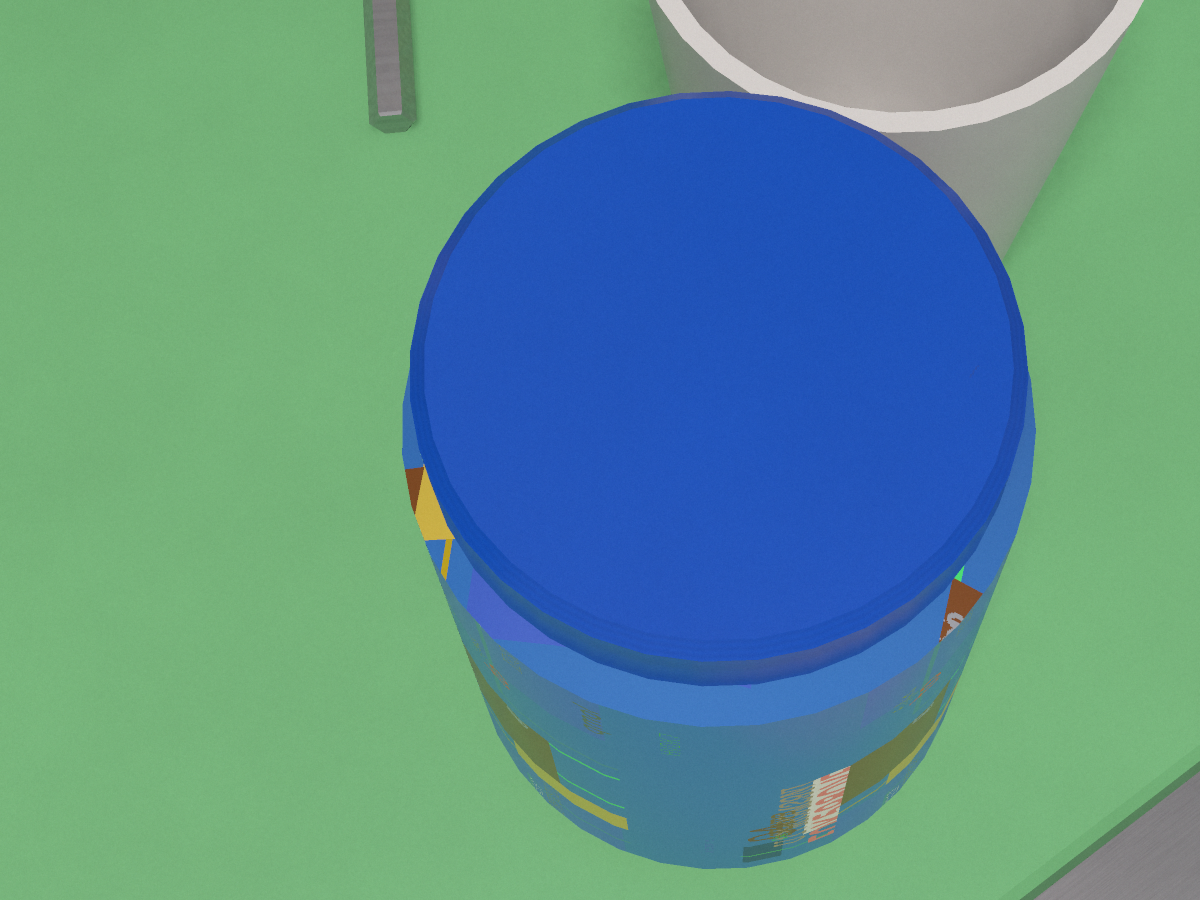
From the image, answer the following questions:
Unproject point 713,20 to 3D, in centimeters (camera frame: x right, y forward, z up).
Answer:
(1.8, 36.4, 6.9)

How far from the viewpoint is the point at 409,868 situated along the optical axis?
37.4cm

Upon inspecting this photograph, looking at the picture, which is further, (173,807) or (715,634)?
(173,807)

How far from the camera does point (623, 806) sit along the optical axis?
0.333 meters

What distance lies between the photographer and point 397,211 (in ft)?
1.369

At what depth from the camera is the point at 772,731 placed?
11.06 inches

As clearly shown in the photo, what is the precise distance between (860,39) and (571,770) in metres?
0.143

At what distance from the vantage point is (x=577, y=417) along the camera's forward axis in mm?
270

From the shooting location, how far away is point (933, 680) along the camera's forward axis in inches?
11.83

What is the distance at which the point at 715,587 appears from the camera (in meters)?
0.262

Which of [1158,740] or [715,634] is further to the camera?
[1158,740]

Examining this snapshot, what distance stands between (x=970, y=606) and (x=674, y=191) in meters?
0.063

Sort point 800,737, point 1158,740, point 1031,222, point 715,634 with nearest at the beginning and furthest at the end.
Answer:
1. point 715,634
2. point 800,737
3. point 1158,740
4. point 1031,222

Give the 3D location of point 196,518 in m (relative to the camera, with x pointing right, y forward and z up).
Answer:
(-0.071, 0.398, -0.012)

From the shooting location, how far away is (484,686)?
0.333m

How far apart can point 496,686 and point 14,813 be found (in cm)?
11.0

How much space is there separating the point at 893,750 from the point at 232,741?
0.391ft

